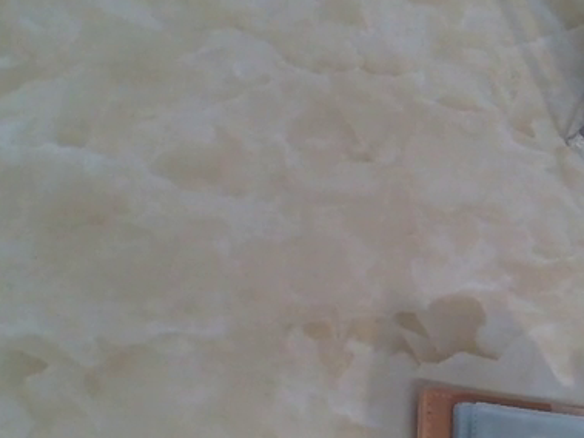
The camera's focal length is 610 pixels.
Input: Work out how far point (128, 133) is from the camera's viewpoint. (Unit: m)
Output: It's roughly 0.230 meters from the lens.
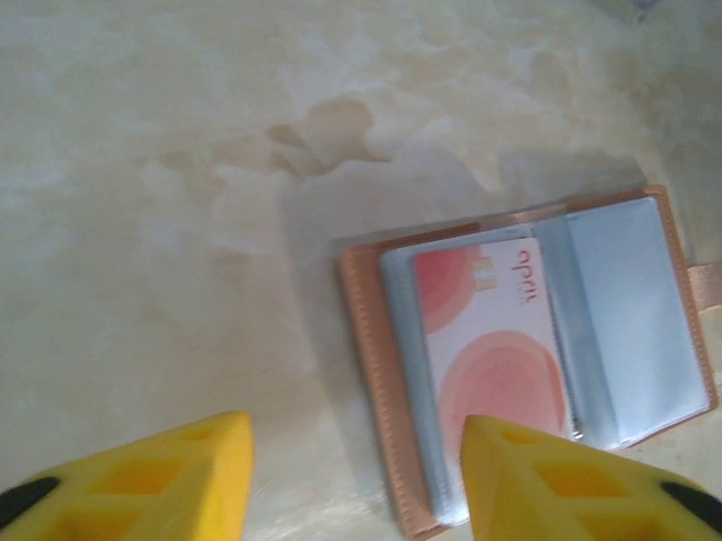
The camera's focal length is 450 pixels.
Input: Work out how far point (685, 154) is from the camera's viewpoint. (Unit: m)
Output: It's roughly 0.213 meters from the lens.
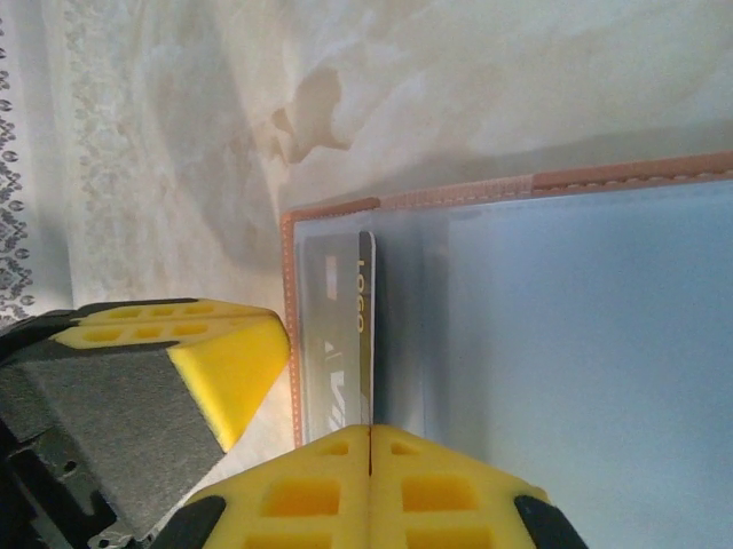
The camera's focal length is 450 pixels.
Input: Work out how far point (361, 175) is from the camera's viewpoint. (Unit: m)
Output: It's roughly 0.131 meters from the lens.
